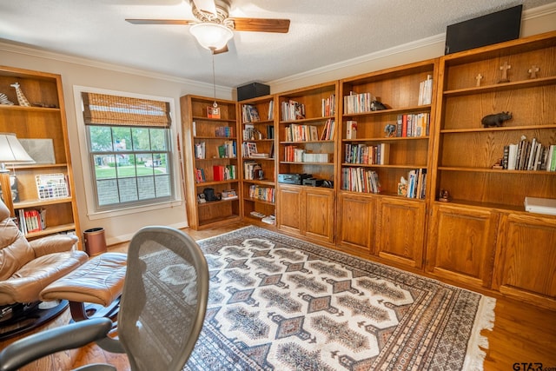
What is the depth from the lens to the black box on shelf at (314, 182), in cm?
353.2
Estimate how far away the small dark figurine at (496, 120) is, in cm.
224.2
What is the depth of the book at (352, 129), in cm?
311.9
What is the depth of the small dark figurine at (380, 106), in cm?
285.7
